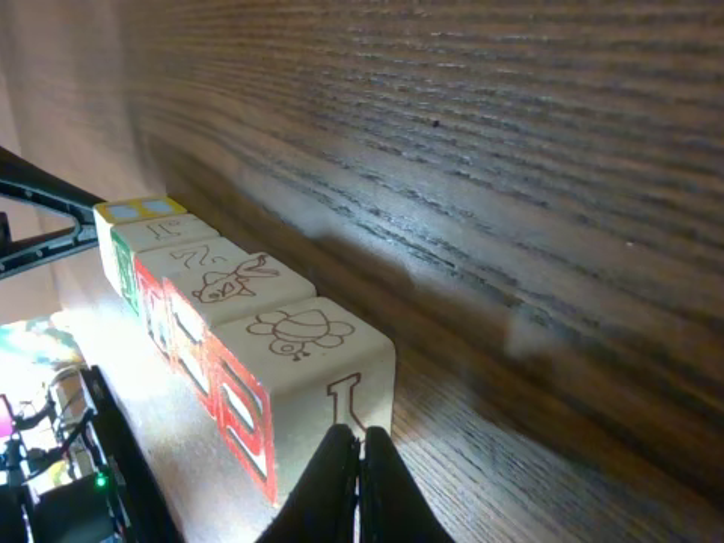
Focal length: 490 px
**Question:** How far away from the viewer does pixel <661, 270> sit?
1) 6.2 cm
2) 4.1 cm
**Answer:** 1)

**Question:** Assess if pixel <629, 380> is at a larger distance from the camera than pixel <249, 326>.
1) Yes
2) No
**Answer:** 2)

**Question:** What's the camera's distance to pixel <616, 134>?
1) 6.3 cm
2) 3.3 cm
**Answer:** 1)

**Question:** What's the camera's distance to pixel <714, 492>?
1) 4.3 cm
2) 6.2 cm
**Answer:** 2)

**Question:** Pixel <239, 23> or pixel <329, 450>: which one is nearer the camera?
1) pixel <329, 450>
2) pixel <239, 23>
**Answer:** 1)

**Question:** What's the as-the-crow-flies distance from pixel <629, 380> to pixel <661, 270>, in centimeters?
**Answer:** 1.6 cm

